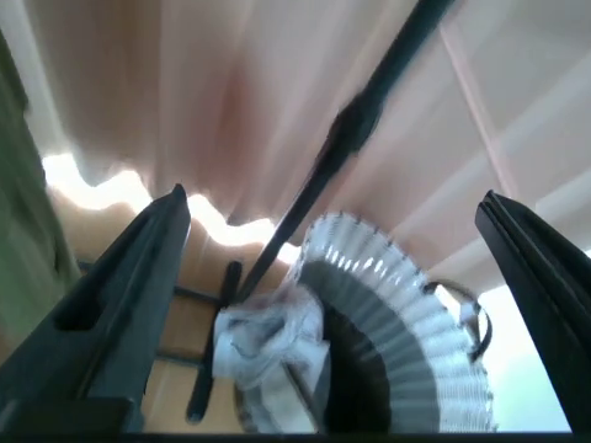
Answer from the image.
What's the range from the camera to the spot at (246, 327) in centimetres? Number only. 55.4
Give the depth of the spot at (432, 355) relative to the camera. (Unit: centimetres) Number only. 73.7
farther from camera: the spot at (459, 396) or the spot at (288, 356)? spot at (459, 396)
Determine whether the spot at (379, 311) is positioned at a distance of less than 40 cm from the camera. no
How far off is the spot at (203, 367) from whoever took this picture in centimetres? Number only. 89.4
